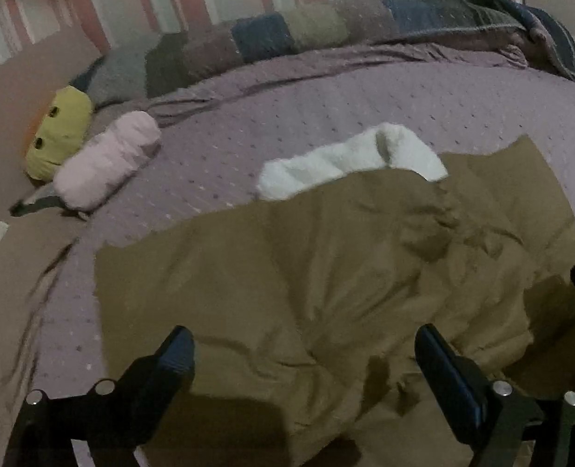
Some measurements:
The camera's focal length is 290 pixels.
Find out if pixel (337,120) is farther than 9 inches from the camera
Yes
At what distance from the camera does pixel (476,383) appear? Use inches.
2.6
depth from camera for pixel (123,189)
Use inches.
22.5
please estimate depth for pixel (284,151)
Use inches.
19.9
In this picture, how far from the camera is pixel (345,452)? Use inches.
6.7
